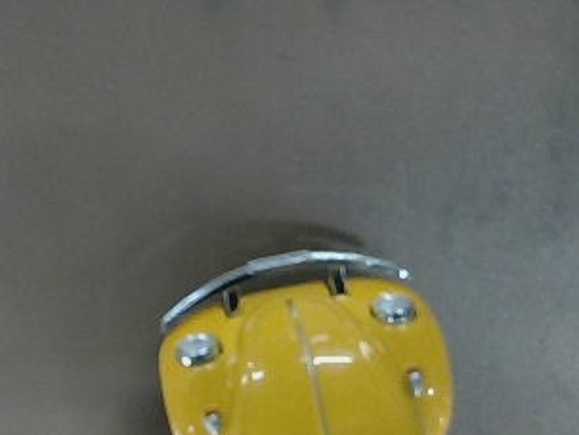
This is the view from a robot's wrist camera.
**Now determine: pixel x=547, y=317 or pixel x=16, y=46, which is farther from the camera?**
Pixel x=547, y=317.

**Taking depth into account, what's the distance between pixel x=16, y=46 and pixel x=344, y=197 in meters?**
About 0.062 m.

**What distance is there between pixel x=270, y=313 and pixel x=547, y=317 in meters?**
About 0.058 m.

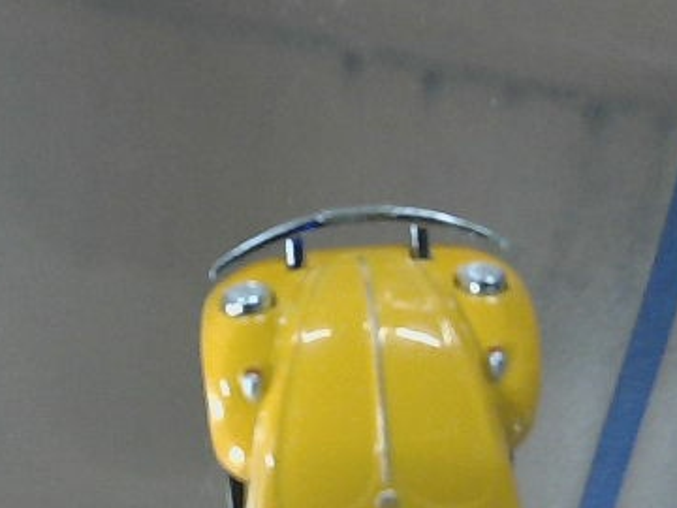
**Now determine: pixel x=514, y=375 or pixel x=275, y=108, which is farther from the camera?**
Pixel x=275, y=108.

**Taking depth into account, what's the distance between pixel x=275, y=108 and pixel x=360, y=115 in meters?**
About 0.021 m.

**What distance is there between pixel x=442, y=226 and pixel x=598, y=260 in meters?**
About 0.042 m.

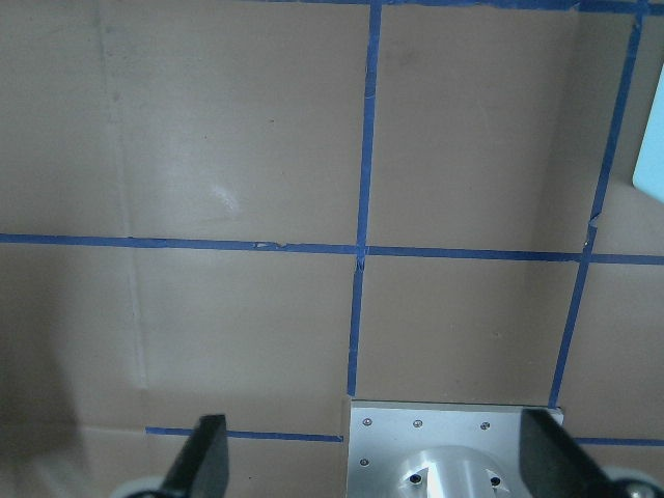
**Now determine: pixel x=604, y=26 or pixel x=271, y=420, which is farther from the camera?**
Pixel x=271, y=420.

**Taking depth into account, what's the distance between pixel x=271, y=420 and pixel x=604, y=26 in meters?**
About 0.543 m.

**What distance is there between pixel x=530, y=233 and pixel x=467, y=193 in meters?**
About 0.081 m.

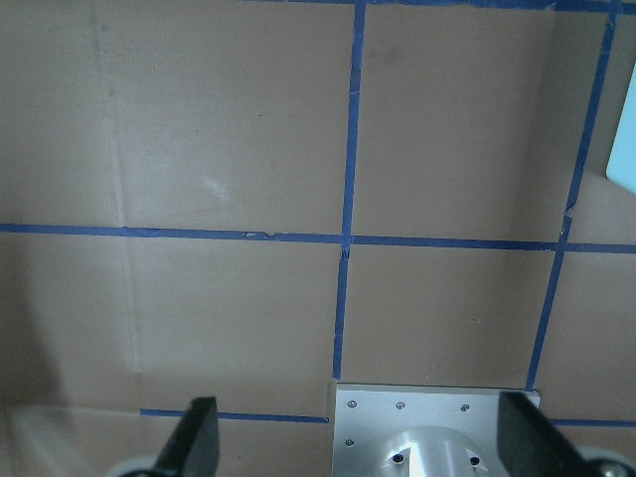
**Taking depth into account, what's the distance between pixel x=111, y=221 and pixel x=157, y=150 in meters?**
About 0.098 m.

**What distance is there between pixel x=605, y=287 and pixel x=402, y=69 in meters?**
About 0.336 m.

